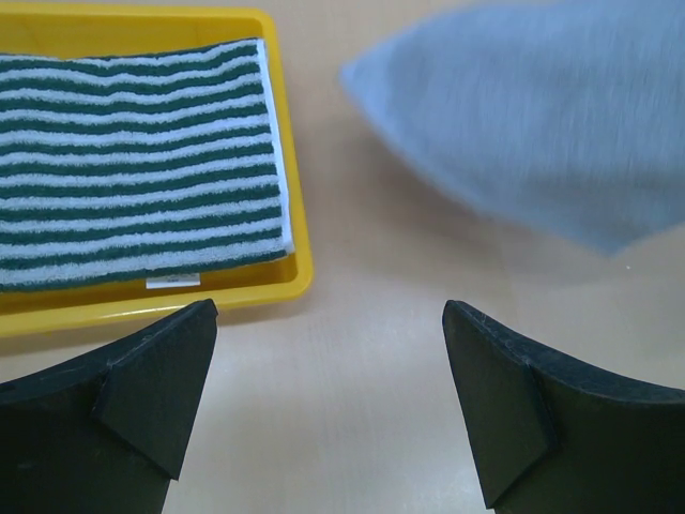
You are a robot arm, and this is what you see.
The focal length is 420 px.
What is the forward (approach-axis) distance from the jaw tips to the yellow tray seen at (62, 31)? A rough figure will do.
26 centimeters ahead.

is the yellow tray left of the jaws
Yes

Looking at this frame, should the TCP go left to align with the striped towel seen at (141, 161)?
Yes

Estimate the distance from the camera to the striped towel. A rough figure will do.
The camera is 29 centimeters from the striped towel.

